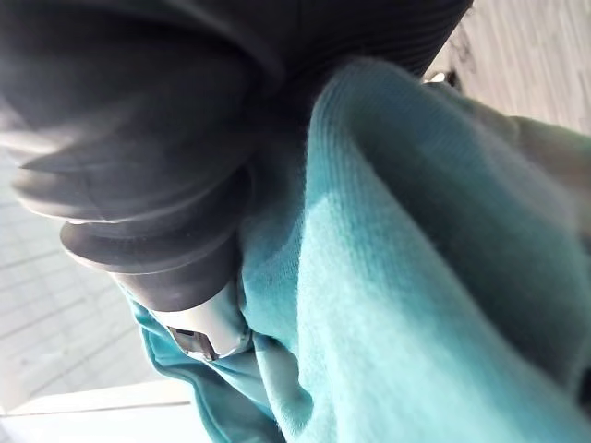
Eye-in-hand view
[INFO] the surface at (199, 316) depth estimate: 0.078 m
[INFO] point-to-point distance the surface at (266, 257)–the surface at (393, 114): 0.042 m
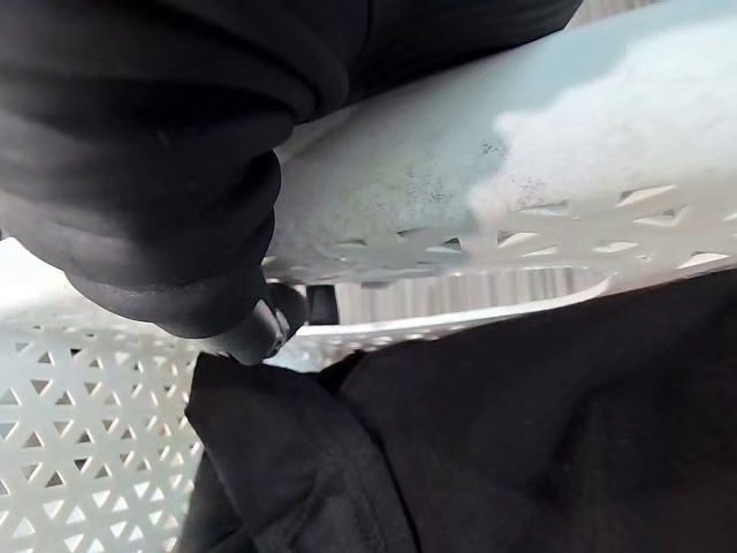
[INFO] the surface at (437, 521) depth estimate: 0.123 m
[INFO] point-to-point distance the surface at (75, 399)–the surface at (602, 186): 0.192 m
